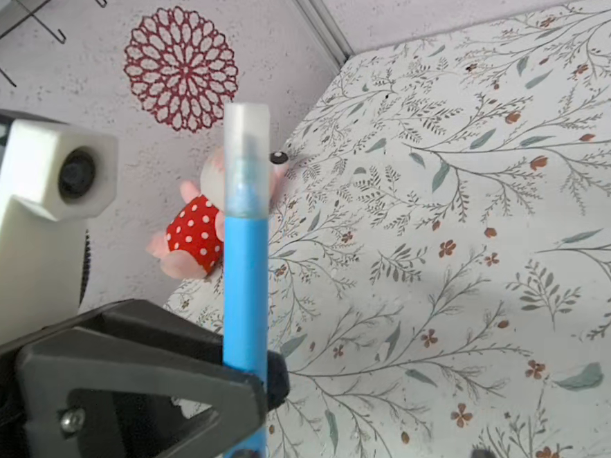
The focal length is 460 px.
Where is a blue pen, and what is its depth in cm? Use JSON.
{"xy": [245, 116], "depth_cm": 15.1}
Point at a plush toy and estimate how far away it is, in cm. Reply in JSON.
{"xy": [189, 243], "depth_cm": 57.9}
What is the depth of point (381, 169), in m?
0.53
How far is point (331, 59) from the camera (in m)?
0.87
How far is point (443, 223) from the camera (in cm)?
42.2
